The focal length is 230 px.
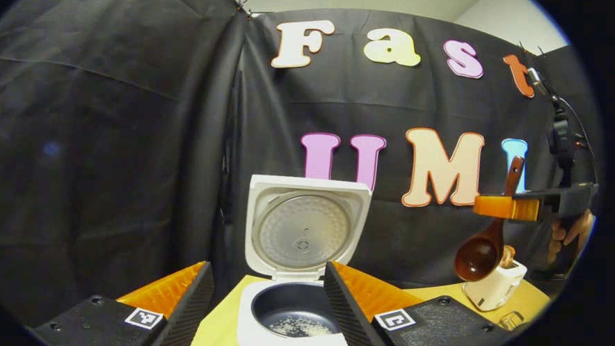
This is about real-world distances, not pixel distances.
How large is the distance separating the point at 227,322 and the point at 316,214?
0.372 m

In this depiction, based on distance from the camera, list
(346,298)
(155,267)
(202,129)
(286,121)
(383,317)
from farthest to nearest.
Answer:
1. (286,121)
2. (202,129)
3. (155,267)
4. (346,298)
5. (383,317)

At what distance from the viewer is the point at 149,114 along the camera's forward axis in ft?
1.392

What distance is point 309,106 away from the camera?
845 mm

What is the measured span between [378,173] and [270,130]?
45.9cm

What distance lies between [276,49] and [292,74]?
0.659 feet

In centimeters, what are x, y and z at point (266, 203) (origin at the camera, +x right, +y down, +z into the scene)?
(-7.2, 6.3, 39.2)

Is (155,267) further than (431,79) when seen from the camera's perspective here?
No

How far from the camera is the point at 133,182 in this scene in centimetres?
40.0

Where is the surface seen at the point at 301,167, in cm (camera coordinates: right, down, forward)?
(-2.3, -2.5, 87.5)

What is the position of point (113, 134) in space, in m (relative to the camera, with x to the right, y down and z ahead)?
(-0.400, -0.090, 0.326)

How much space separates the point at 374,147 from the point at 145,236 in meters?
0.775

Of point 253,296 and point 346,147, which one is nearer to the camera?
point 253,296

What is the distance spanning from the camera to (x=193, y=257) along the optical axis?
0.647m

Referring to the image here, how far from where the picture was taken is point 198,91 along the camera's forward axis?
2.087 ft

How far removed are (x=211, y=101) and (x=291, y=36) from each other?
551mm

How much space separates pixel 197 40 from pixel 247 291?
849 mm

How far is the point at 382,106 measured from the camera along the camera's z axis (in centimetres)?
75.8

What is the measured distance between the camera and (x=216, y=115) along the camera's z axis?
73.9 cm

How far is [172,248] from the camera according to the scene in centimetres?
56.0

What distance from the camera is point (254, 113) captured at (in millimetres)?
850

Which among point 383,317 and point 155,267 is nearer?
point 383,317

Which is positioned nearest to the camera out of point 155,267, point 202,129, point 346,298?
point 346,298
